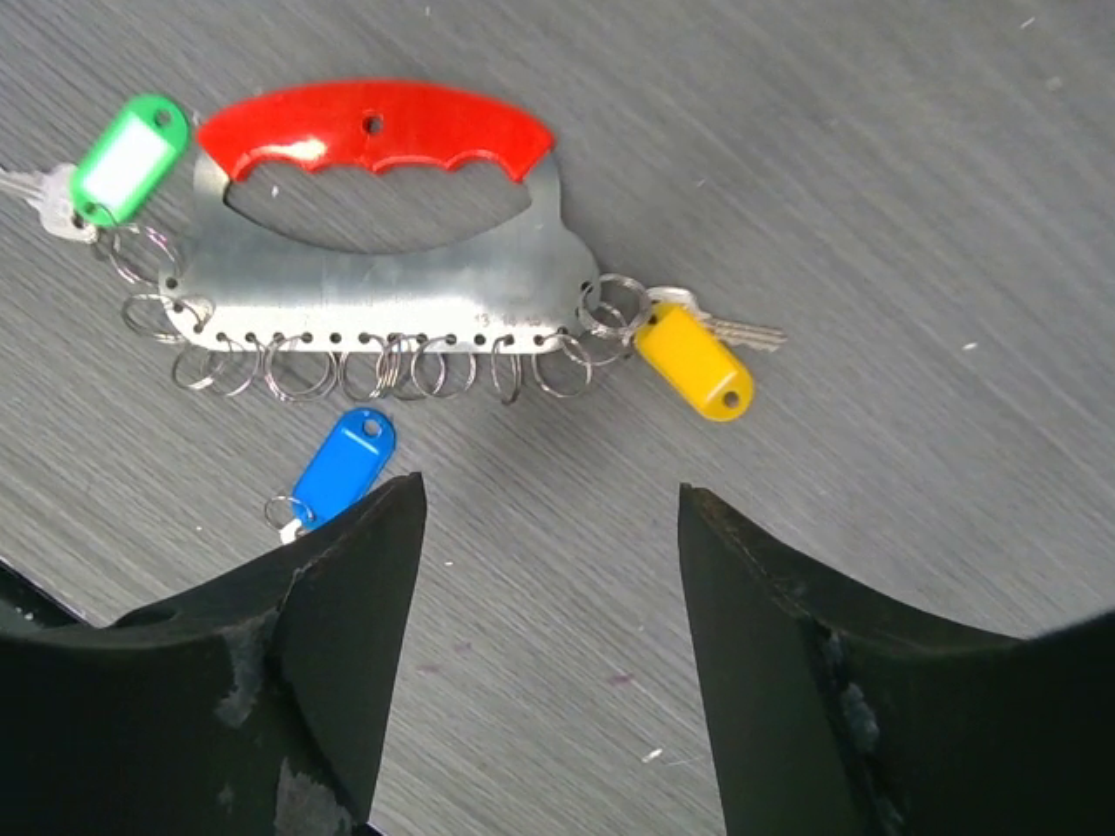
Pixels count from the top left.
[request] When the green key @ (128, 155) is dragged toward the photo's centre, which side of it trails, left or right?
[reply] Left
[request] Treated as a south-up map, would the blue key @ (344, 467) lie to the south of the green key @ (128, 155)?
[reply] No
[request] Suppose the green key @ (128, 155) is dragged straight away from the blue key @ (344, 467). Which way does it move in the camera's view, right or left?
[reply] Left
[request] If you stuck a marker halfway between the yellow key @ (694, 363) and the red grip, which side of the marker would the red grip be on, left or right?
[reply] Left
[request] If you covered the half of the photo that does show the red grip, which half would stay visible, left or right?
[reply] Right
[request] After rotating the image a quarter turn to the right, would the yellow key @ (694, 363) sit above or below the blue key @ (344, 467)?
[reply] Below
